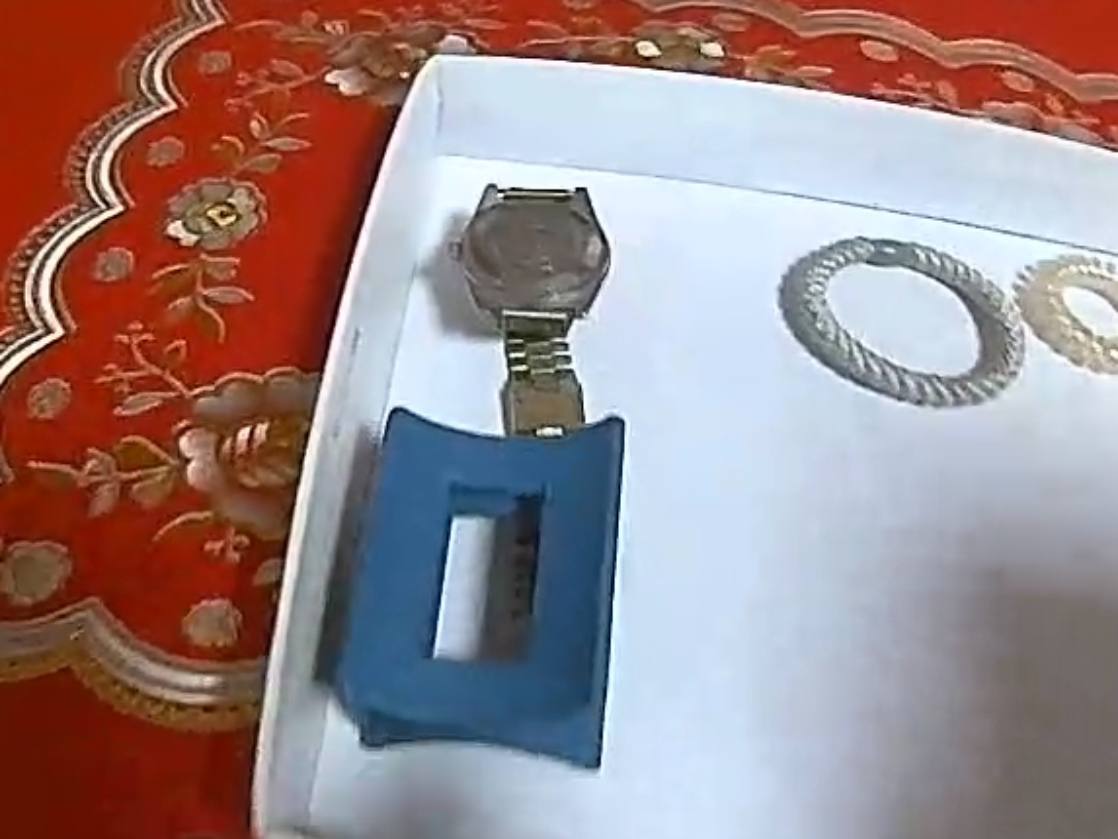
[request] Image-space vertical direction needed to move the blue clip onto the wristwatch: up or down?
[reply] up
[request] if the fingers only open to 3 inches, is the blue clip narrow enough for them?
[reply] yes
